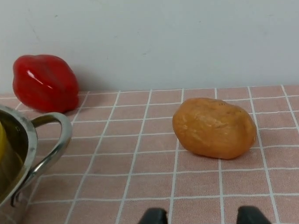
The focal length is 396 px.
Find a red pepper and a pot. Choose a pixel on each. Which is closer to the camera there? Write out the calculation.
Red pepper: pixel (43, 82), depth ~ 52.0 cm
Pot: pixel (9, 214), depth ~ 31.0 cm
Depths: 31.0 < 52.0
Answer: pot
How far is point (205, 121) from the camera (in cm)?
40.1
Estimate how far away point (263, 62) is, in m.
0.570
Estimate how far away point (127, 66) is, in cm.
58.9
